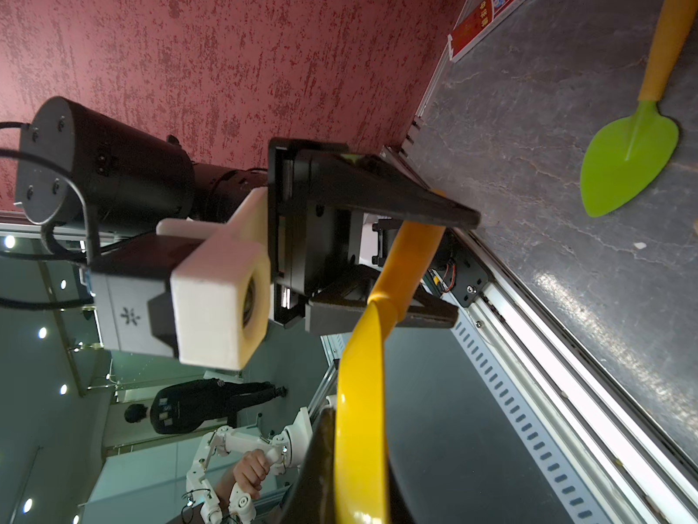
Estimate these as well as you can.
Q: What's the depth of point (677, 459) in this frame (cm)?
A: 28.1 cm
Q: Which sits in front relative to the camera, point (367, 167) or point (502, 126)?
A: Point (367, 167)
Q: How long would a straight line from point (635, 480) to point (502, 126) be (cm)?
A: 42.4 cm
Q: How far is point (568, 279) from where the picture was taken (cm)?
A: 36.2 cm
